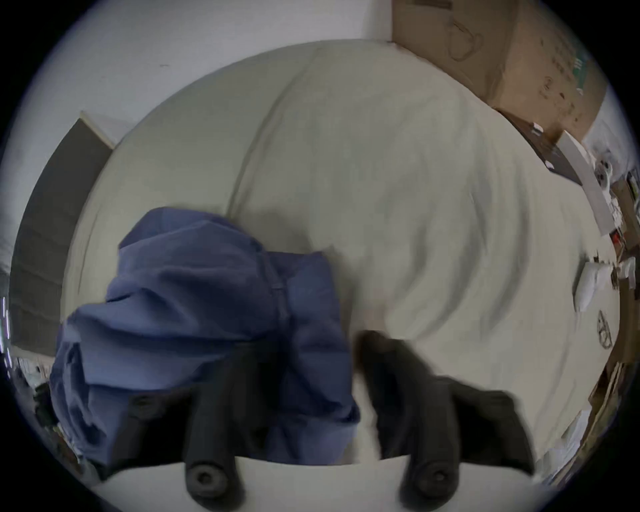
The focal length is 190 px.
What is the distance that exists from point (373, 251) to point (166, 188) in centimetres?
25.6

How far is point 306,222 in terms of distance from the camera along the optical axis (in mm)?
135

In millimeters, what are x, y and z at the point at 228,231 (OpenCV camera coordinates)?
(-72, -19, 138)

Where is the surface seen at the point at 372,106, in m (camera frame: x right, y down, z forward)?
(0.063, -0.180, 0.176)

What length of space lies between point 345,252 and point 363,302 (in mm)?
35

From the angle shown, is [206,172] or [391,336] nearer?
[391,336]

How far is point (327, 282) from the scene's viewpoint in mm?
117

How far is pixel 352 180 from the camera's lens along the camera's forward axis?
0.142 metres

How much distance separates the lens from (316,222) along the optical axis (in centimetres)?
13.4

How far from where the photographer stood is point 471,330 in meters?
0.096

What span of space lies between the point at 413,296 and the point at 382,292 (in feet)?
0.068

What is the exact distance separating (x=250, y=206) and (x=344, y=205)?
0.076 m

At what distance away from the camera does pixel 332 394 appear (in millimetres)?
80

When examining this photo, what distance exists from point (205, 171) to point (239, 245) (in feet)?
0.387

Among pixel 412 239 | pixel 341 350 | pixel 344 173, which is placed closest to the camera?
pixel 341 350

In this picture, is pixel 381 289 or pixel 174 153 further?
pixel 174 153

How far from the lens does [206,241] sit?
134mm

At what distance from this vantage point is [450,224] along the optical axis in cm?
12.1

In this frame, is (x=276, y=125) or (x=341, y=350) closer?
(x=341, y=350)

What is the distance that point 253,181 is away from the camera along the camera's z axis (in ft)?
0.511

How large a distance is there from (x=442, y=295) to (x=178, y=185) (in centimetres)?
28.6

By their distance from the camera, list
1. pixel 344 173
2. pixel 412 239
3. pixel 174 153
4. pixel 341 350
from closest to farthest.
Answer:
1. pixel 341 350
2. pixel 412 239
3. pixel 344 173
4. pixel 174 153

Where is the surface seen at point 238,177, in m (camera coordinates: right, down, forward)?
(-0.078, -0.076, 0.161)
